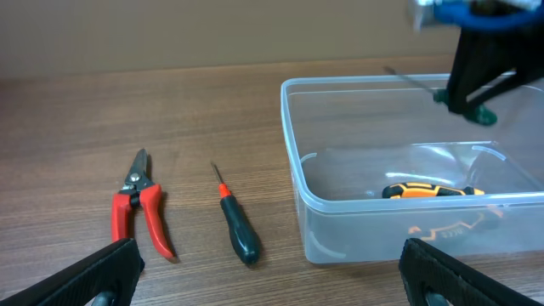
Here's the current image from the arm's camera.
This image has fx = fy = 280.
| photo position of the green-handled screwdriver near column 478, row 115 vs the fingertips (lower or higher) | higher |
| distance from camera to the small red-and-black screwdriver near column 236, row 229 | 25.7 cm |
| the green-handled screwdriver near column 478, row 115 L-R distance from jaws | right 20.1 cm |
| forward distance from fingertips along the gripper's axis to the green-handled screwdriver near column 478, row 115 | 18.5 cm |
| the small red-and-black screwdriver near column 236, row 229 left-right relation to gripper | left |
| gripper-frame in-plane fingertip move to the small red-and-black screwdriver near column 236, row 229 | left 3.3 cm, then down 10.4 cm |
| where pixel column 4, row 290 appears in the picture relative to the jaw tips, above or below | below |
